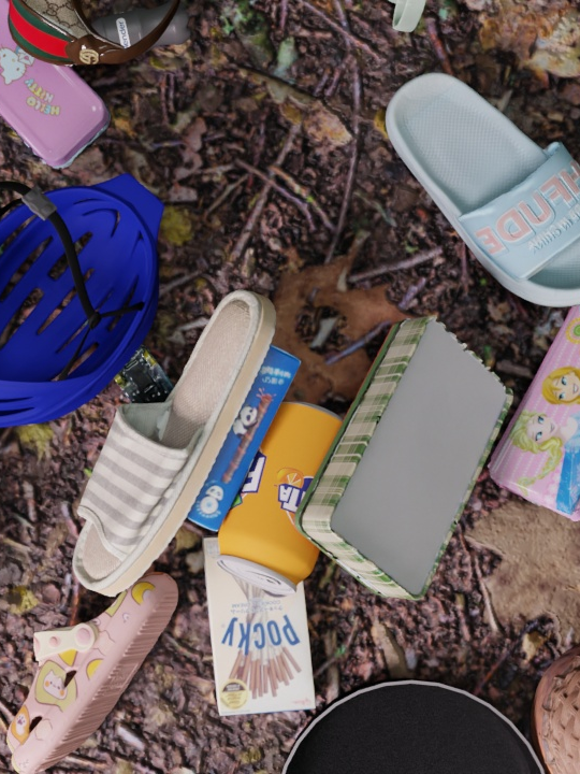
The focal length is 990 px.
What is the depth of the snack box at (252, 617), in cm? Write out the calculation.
Edges: (213, 537), (229, 715)
Physical span across the view ≈ 15.1 cm
Span in the image = √((229 - 213)² + (715 - 537)²) = 179 px
Distance = focal length · physical span / span in the image = 990 · 15.1 / 179 = 83.5 cm
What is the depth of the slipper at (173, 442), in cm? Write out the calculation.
Edges: (235, 290), (91, 591)
Physical span across the view ≈ 26.5 cm
Span in the image = √((235 - 91)² + (591 - 290)²) = 334 px
Distance = focal length · physical span / span in the image = 990 · 26.5 / 334 = 78.5 cm
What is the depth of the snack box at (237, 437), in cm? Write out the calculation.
Edges: (286, 351), (202, 528)
Physical span across the view ≈ 16.0 cm
Span in the image = √((286 - 202)² + (528 - 351)²) = 196 px
Distance = focal length · physical span / span in the image = 990 · 16.0 / 196 = 80.8 cm
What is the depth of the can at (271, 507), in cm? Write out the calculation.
Edges: (327, 410), (251, 584)
Physical span across the view ≈ 15.3 cm
Span in the image = √((327 - 251)² + (584 - 410)²) = 190 px
Distance = focal length · physical span / span in the image = 990 · 15.3 / 190 = 79.7 cm
